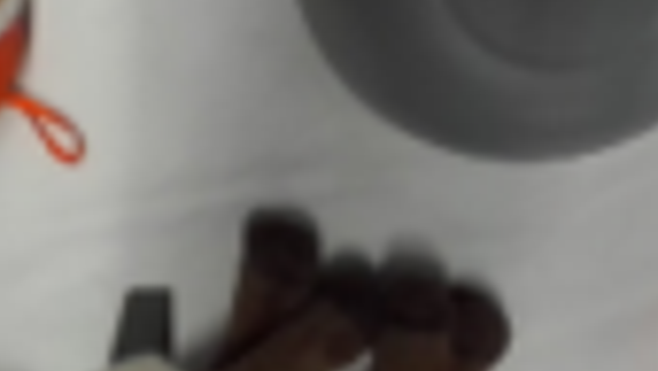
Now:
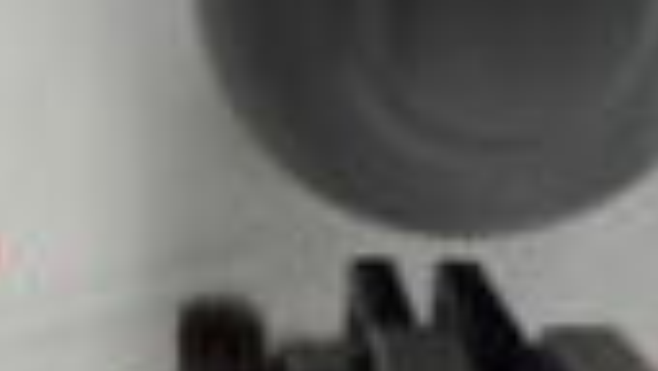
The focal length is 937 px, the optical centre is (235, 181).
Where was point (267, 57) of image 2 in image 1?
out of view
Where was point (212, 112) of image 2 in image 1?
[294, 37]
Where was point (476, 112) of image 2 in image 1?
[533, 35]
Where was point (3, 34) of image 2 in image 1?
out of view
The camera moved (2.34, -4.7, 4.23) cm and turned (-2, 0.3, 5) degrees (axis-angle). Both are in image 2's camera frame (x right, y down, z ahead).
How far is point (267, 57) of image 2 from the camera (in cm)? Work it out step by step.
In image 1: out of view, so can't triangulate
Depth by eye ≈ 26.7 cm
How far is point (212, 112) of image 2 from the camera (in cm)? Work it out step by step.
In image 1: (294, 37)
Lens distortion: small
Corrected for the turn = (294, 37) rotated by (2, -0.3, -5) degrees = (275, -1)
Shift in y = -1 - 112 = -113 px
Pixels from centre = -1 - 181 = -182 px
Depth = (focal length * move down - pixels from centre * move ahead) / shift = (937 * (-4.7) - (-182) * 4.23) / (-113) = (-4403.9 - (-769.86)) / (-113) = -3634.04 / (-113) = 32.2 cm
